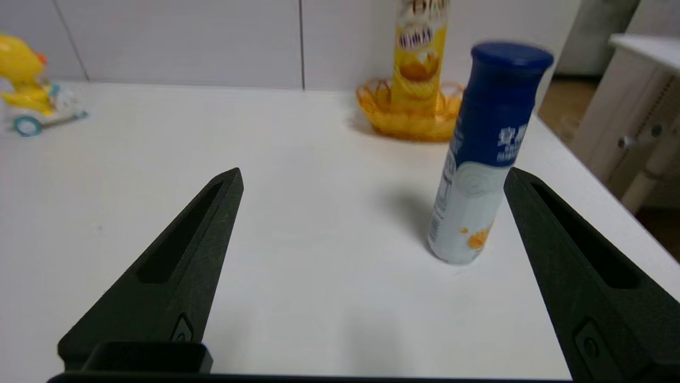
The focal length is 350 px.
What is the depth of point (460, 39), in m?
0.57
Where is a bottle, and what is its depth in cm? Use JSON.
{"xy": [481, 155], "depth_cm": 24.0}
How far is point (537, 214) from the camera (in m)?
0.10
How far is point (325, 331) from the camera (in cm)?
25.5
